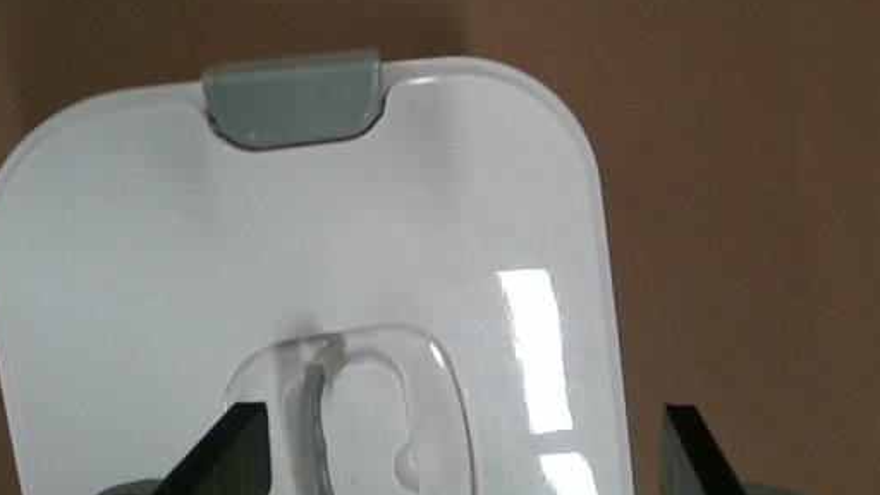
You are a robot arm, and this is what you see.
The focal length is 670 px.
Operator: how far left or right do the fingers have to go to be in line with the lid at (396, 284)
[cm]
Robot: 3.4 left
Operator: From the hand camera, give the lid at (396, 284)'s vertical offset from the gripper centerline. [cm]
Robot: 1.6 up
Operator: The lid at (396, 284): how far in front of the fingers, along the direction the hand points, in cm?
Robot: 10.2
